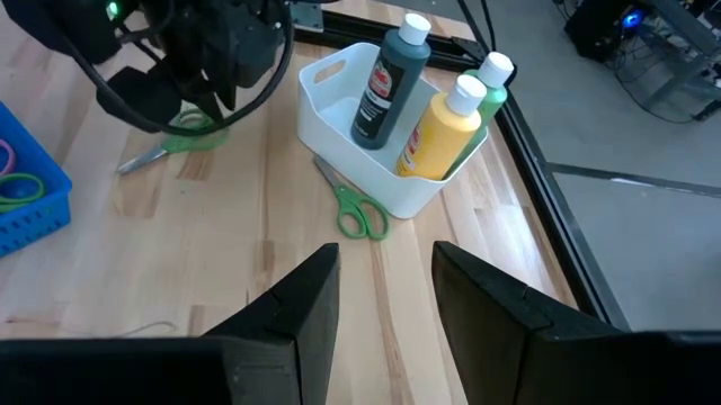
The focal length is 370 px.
From the camera's viewpoint, is the spot at (460, 267) closer in than the spot at (470, 161)? Write 1 for yes and 0 for no.
1

how far the spot at (426, 165) from the spot at (470, 161)
About 18.9 cm, straight-line.

i need the depth for the spot at (364, 356)
Roughly 31.8 cm from the viewpoint.

Less than 70 cm from the camera: is that where the spot at (426, 165) is? Write 1 for yes and 0 for no.
1

Estimate depth: the spot at (709, 207).
Somewhere near 230.9 cm.

does the spot at (558, 122) sit further than 300 cm away from the lens
Write 1 for yes and 0 for no.
0

Say whether the spot at (656, 226) is located less than 460 cm from the camera that shot this. Write 1 for yes and 0 for no.
1

